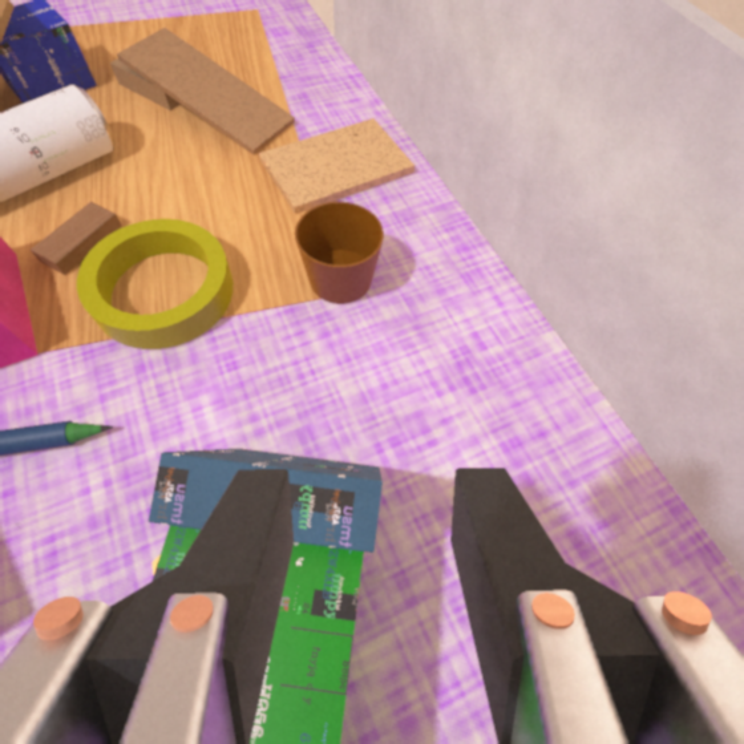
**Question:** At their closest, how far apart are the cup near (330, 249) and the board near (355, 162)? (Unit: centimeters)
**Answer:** 5.3 cm

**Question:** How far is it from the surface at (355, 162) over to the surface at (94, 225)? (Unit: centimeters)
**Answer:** 21.9 cm

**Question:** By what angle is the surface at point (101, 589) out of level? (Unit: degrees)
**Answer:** 0°

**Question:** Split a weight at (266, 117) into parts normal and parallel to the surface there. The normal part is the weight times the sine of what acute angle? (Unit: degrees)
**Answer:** 79°

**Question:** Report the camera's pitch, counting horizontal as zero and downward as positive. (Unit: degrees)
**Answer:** 61°

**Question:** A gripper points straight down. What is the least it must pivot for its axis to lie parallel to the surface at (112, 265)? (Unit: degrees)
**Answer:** 0°

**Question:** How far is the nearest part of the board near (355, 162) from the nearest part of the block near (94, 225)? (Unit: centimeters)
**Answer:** 13.0 cm

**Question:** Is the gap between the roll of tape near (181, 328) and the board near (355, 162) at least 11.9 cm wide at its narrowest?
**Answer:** Nope

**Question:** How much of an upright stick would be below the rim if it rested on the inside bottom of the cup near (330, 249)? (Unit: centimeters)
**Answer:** 4.2 cm

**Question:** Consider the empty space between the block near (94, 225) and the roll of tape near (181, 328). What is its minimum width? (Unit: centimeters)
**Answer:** 2.2 cm

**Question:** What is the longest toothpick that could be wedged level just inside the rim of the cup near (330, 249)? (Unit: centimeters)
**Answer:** 5.8 cm

